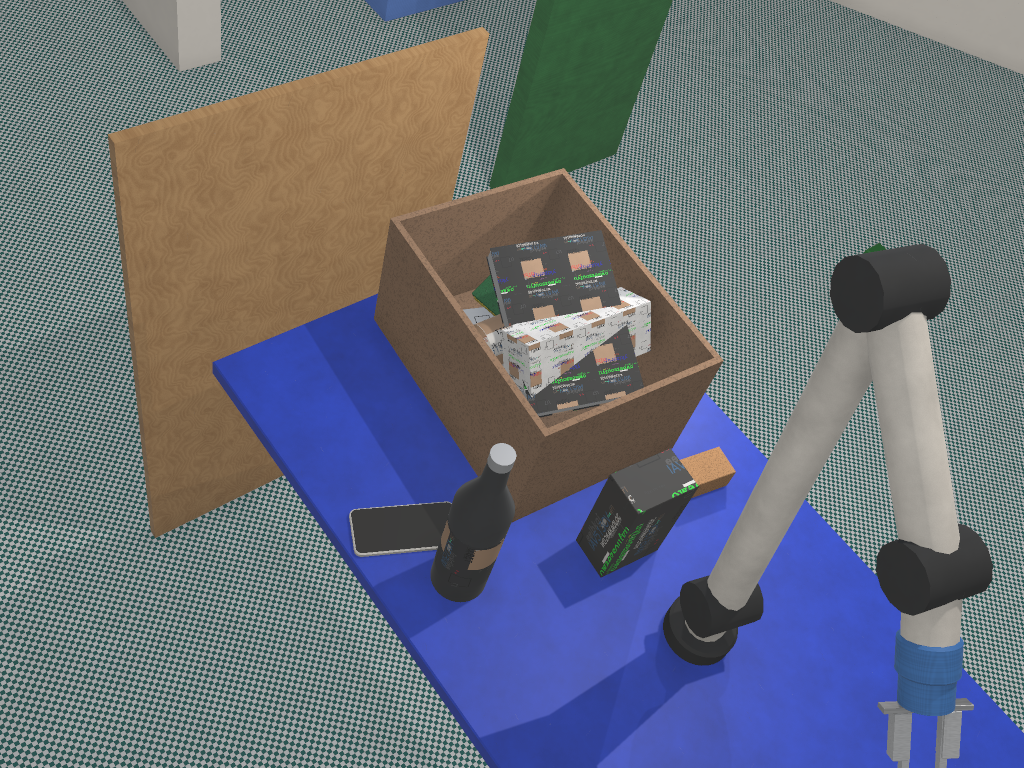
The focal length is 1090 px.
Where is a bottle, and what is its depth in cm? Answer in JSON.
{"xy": [475, 529], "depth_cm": 129.2}
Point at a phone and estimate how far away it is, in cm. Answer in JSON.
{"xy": [398, 528], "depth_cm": 147.7}
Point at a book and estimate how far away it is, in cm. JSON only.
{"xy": [560, 292], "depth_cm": 152.7}
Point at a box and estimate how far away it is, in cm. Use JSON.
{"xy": [570, 340], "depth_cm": 148.2}
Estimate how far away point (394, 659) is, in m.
2.343
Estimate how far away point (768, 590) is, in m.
1.549
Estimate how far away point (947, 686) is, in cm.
107.1
